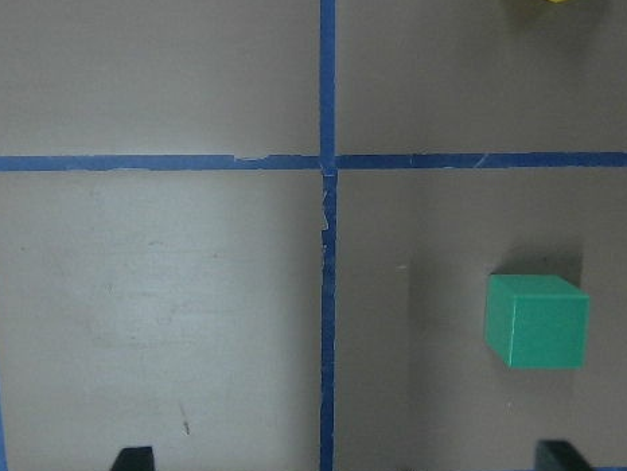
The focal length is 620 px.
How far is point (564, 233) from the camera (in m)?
0.434
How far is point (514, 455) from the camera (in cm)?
46.9
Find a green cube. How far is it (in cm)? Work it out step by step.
Location: (536, 318)
Opposite edges: (485, 322), (588, 322)
Size in the image = 588 − 485 = 103 px
Actual size ≈ 6.7 cm
Distance from the camera = focal length × actual size ÷ size in the image = 620 × 6.7 ÷ 103 = 40.3 cm
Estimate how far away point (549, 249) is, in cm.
43.6
